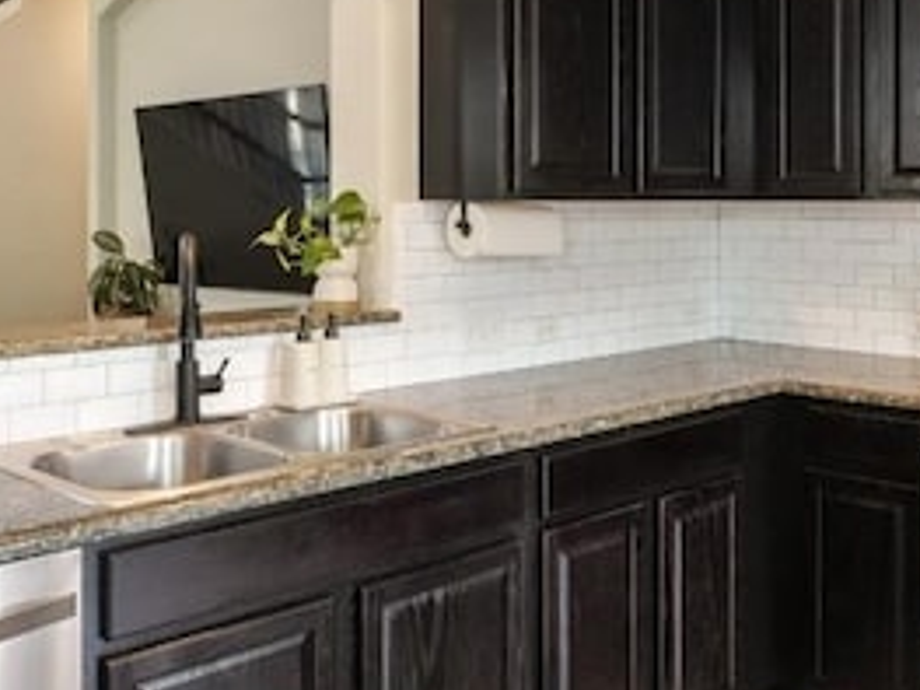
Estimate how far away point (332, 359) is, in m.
2.861
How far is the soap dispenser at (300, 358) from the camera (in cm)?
283.4
